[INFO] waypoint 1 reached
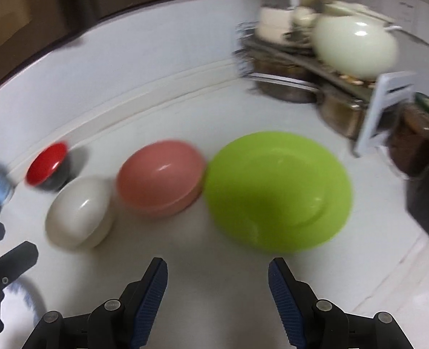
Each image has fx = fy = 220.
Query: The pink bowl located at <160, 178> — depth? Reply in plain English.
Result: From where the picture was taken, the pink bowl located at <160, 178> is about 34 cm away.
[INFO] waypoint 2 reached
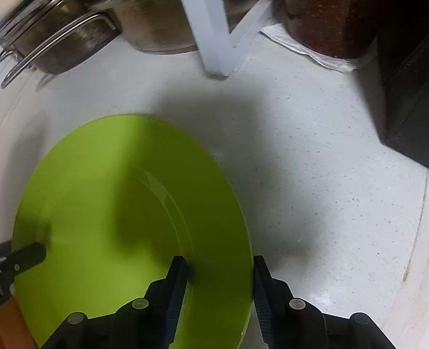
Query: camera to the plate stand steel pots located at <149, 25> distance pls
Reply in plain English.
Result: The plate stand steel pots located at <149, 25> lie at roughly 16 cm from the camera.
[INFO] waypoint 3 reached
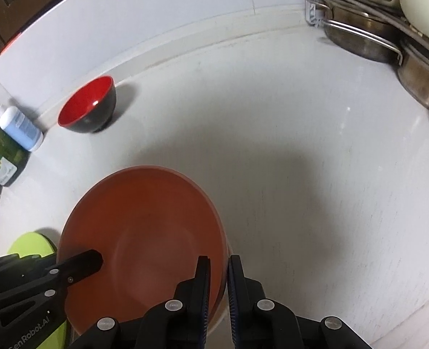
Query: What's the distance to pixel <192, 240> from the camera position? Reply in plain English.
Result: Looking through the camera, pixel <192, 240> is about 15 cm away.
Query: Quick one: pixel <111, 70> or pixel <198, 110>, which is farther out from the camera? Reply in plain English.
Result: Comparing pixel <111, 70> and pixel <198, 110>, the more distant object is pixel <111, 70>.
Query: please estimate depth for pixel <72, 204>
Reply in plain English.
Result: The depth of pixel <72, 204> is 29 cm.
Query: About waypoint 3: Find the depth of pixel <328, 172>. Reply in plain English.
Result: Pixel <328, 172> appears at a camera distance of 23 cm.
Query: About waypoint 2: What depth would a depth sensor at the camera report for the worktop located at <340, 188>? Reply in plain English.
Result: The camera is separated from the worktop located at <340, 188> by 12 cm.
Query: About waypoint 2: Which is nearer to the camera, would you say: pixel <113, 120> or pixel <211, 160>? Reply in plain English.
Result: Between pixel <113, 120> and pixel <211, 160>, the one more in the foreground is pixel <211, 160>.
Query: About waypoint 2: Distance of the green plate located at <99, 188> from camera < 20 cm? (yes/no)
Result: yes
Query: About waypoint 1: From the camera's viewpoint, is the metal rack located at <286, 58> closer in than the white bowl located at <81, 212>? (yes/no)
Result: no
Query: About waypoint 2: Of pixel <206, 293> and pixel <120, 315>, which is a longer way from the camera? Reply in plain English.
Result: Of pixel <206, 293> and pixel <120, 315>, the one sitting further away is pixel <206, 293>.
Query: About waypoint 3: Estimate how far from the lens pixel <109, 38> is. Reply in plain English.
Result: Along the camera's viewing axis, pixel <109, 38> is 36 cm out.
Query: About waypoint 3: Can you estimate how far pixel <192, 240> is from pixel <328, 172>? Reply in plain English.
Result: Measured point to point, pixel <328, 172> and pixel <192, 240> are 17 cm apart.
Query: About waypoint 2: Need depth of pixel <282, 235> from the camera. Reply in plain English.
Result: The picture puts pixel <282, 235> at a depth of 12 cm.
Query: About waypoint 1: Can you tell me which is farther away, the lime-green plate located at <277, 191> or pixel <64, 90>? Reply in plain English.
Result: Comparing pixel <64, 90> and the lime-green plate located at <277, 191>, the more distant object is pixel <64, 90>.
